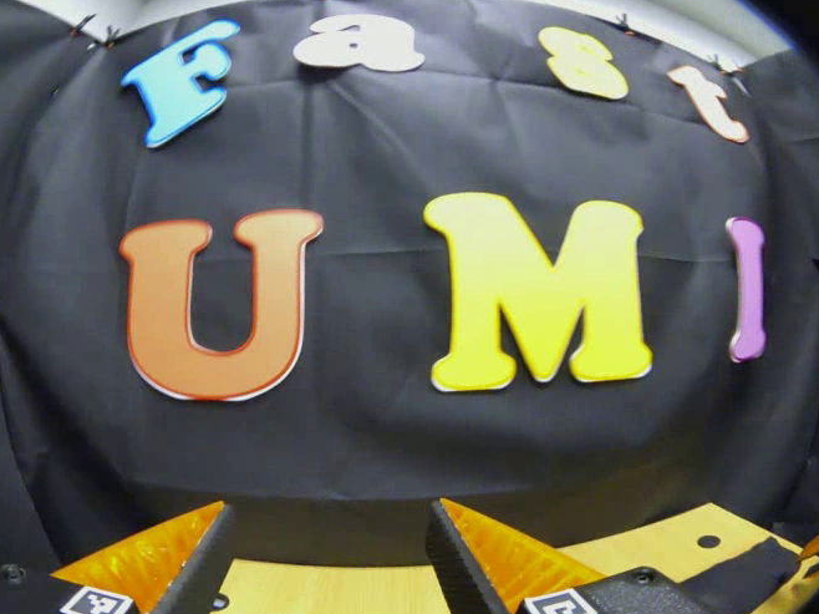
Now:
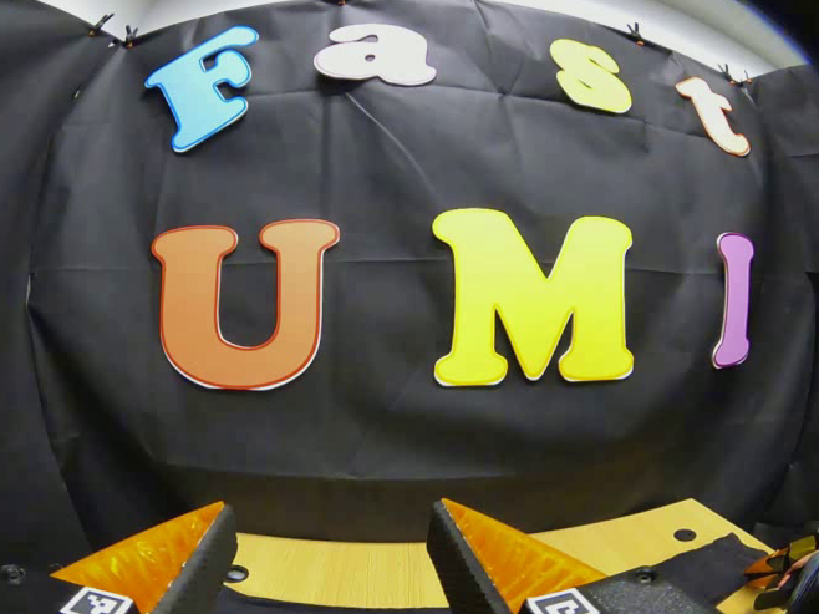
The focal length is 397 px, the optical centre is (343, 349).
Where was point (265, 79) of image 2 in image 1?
[245, 70]
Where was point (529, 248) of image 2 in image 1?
[532, 234]
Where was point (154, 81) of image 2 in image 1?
[132, 77]
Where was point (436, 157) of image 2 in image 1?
[426, 142]
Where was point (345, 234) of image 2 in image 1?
[328, 225]
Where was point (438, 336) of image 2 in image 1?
[435, 335]
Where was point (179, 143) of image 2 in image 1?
[153, 138]
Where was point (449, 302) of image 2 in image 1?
[446, 296]
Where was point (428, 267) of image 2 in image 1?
[421, 258]
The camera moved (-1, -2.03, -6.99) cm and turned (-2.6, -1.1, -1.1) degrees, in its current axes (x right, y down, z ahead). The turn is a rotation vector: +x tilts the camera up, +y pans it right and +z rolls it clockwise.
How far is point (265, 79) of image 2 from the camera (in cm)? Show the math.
Match in image 1: (245, 70)
Lens distortion: too large to triangulate
Depth by eye ~ 60.2 cm
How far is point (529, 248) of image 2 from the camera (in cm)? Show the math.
Match in image 1: (532, 234)
Lens distortion: too large to triangulate
Depth by eye ~ 55.4 cm
